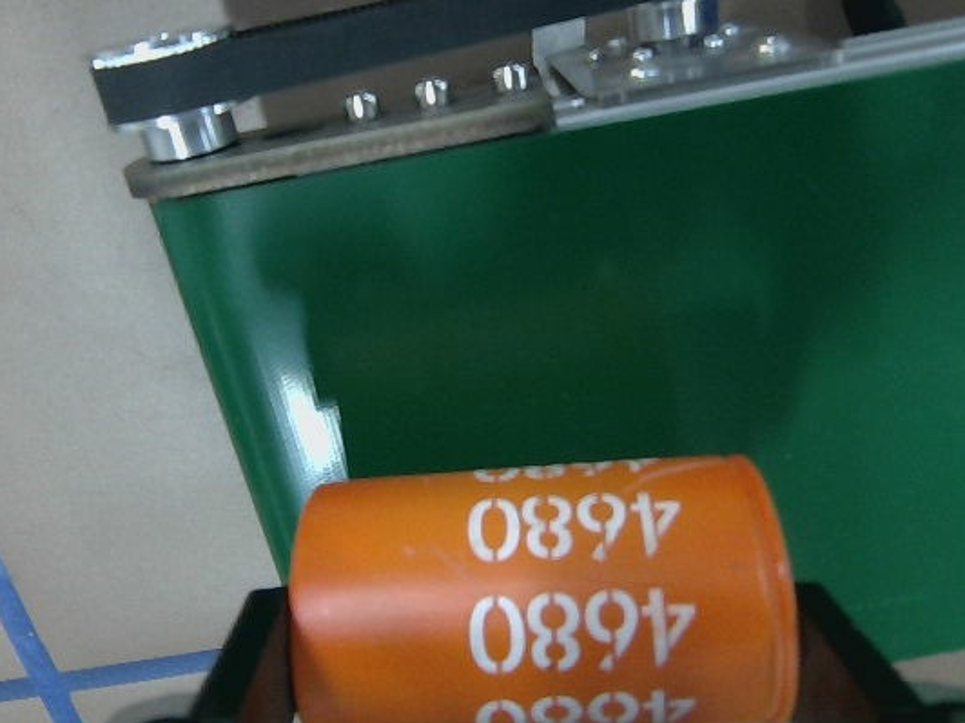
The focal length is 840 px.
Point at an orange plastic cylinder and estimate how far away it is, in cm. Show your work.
Pixel: (601, 595)
Edge pixels: (293, 614), (791, 588)
Size in pixels = sqrt((791 - 293)**2 + (614 - 588)**2) = 499 px
Physical size ~ 7.8 cm
Distance = focal length * physical size / size in pixels = 840 * 7.8 / 499 = 13.1 cm
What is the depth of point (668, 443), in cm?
17.8
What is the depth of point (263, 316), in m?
0.163
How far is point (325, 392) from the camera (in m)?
0.170
